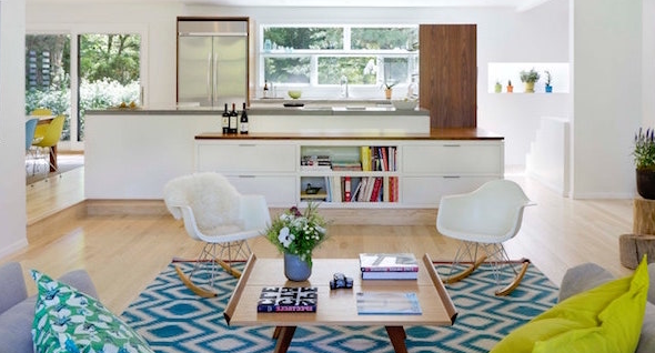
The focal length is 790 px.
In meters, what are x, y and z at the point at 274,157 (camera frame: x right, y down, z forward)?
(-0.48, -0.18, 7.21)

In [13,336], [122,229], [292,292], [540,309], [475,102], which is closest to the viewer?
[13,336]

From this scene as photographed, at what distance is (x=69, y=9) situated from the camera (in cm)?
1236

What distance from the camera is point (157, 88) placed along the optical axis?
1221 centimetres

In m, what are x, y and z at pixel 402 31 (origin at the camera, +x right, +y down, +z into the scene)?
(1.16, -2.24, 12.19)

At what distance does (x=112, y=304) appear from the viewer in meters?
4.63

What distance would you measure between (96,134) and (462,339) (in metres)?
5.17

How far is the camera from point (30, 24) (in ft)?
40.8

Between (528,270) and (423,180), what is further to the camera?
(423,180)

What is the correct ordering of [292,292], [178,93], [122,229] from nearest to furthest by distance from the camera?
[292,292] < [122,229] < [178,93]

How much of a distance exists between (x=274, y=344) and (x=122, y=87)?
9.45m

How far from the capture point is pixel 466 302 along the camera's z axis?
4.70m

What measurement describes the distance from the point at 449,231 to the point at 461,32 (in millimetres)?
4188

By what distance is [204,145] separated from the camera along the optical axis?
7220mm

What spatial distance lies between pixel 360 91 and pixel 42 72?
5.14 meters

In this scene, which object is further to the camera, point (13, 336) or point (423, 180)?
point (423, 180)

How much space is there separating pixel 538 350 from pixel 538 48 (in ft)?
36.2

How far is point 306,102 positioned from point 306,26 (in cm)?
134

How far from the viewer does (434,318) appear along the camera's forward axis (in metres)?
3.26

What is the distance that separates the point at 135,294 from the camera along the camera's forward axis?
4.89 meters

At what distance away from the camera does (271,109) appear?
26.3 ft

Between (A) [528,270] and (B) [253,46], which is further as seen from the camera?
(B) [253,46]

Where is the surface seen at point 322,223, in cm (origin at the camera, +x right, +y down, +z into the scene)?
(-2, 23, 390)
